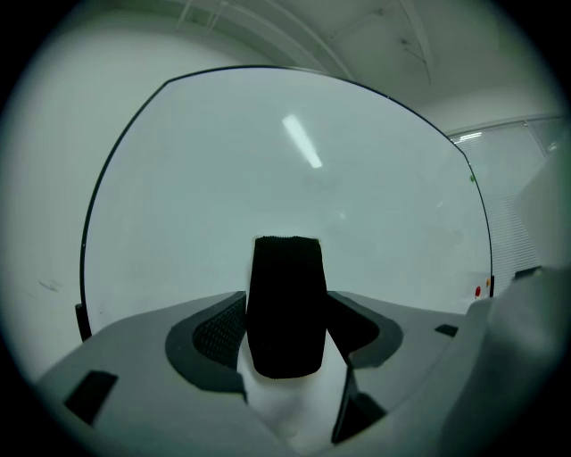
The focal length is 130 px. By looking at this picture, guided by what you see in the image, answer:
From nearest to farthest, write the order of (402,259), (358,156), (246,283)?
(246,283) → (402,259) → (358,156)

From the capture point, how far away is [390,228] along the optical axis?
5.79 inches

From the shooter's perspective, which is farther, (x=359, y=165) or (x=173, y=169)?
(x=359, y=165)

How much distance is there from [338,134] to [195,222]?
0.22 metres

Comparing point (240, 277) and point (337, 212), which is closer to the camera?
point (240, 277)

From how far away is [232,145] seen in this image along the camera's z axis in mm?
145

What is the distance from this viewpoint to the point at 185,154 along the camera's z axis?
0.448 ft

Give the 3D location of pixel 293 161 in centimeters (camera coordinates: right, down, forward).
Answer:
(0.7, -7.9, 14.9)

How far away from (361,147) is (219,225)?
0.22m

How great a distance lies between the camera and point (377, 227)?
0.476 ft

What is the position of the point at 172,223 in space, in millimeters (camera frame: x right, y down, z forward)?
(-123, -4, 120)

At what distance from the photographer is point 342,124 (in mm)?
176

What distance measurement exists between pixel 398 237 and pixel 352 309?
0.472 ft

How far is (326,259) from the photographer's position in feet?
0.43

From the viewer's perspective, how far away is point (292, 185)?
14.3 centimetres

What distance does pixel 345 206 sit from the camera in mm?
145

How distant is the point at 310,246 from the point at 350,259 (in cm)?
6.5

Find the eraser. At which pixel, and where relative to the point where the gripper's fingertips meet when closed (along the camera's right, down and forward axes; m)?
(286, 267), offset (-0.008, -0.026, -0.020)
